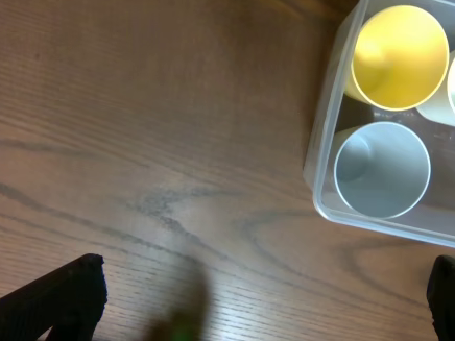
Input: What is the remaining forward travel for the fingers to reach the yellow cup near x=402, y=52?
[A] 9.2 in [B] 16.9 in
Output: A
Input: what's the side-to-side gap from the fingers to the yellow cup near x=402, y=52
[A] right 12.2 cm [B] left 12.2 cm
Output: A
